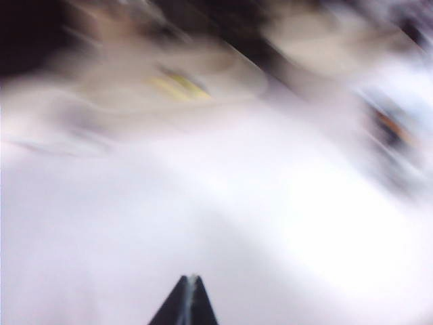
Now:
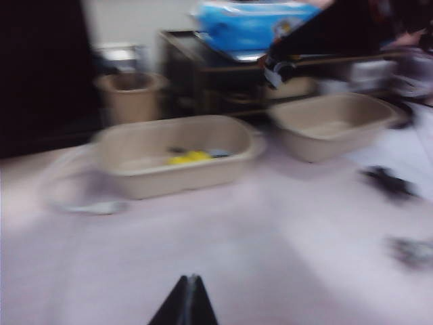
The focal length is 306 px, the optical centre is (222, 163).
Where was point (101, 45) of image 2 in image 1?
out of view
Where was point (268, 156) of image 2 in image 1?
[265, 91]
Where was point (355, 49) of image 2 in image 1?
moved
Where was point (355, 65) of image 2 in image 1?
out of view
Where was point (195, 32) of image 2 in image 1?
out of view
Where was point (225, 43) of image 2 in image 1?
out of view
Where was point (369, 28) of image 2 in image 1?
moved
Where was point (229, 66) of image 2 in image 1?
out of view
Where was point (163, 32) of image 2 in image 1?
out of view
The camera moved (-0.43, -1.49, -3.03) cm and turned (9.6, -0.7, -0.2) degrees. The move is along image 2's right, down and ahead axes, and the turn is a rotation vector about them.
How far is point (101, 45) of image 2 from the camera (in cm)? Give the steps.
Same point in image 1: out of view, so can't triangulate
Depth ≈ 52.4 cm
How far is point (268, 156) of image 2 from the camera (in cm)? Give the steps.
Same point in image 1: (265, 91)
Lens distortion: small
Without the rotation = (265, 91) rotated by (-9.6, 0.7, 0.2) degrees = (268, 144)
Shift in y = 144 - 156 = -12 px
Pixels from centre = 144 - 163 = -19 px
Depth = (focal length × move down - pixels from centre × move ahead) / shift = (306 × (-1.49) - (-19) × (-3.03)) / (-12) = (-455.94 - 57.57) / (-12) = -513.51 / (-12) = 42.8 cm
